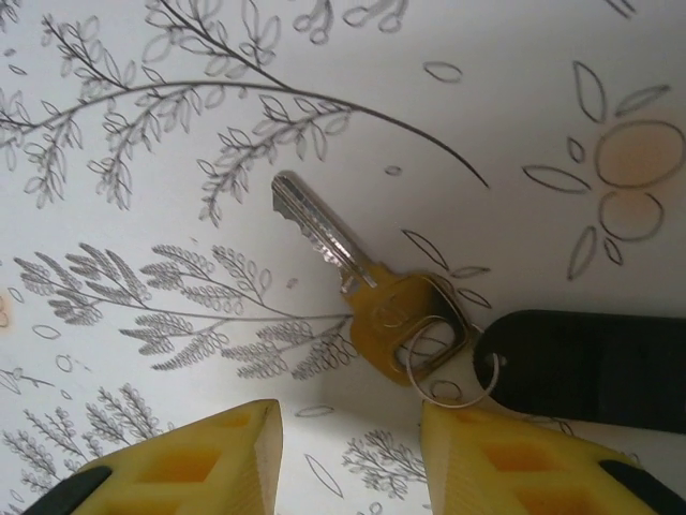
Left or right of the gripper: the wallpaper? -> right
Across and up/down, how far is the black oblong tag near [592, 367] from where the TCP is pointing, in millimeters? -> right 44mm / up 21mm
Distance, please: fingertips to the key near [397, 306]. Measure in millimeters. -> about 27mm
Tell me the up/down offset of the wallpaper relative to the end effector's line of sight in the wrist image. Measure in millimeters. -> up 58mm
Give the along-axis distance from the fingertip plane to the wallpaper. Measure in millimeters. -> about 7mm
